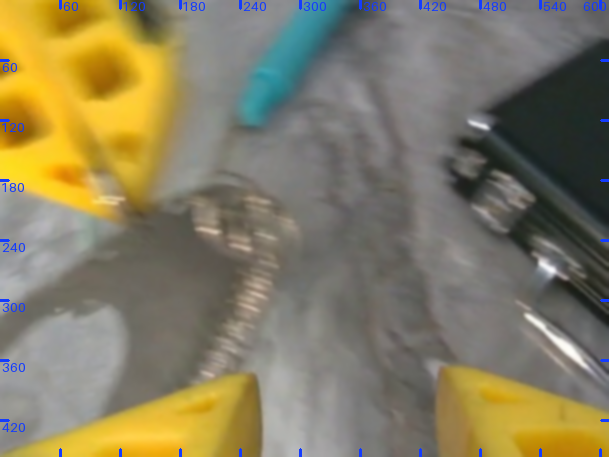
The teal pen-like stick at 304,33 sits 39.3 cm from the gripper's fingertips.
